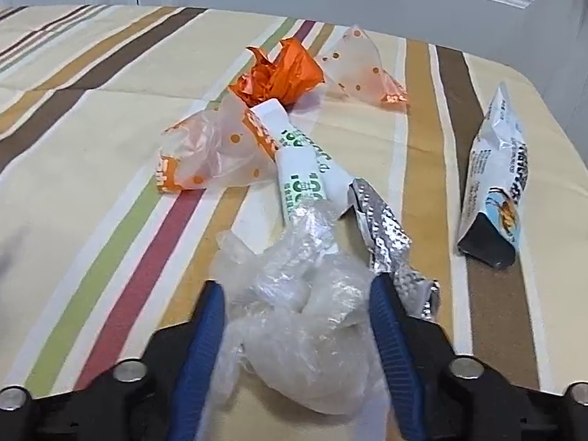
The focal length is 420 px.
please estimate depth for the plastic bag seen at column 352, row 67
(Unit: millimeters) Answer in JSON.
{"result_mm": 271}
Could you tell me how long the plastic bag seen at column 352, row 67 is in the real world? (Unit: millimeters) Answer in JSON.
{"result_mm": 54}
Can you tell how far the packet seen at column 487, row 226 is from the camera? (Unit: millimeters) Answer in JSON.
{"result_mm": 163}
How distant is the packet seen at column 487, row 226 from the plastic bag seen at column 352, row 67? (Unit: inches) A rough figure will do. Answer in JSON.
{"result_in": 6}
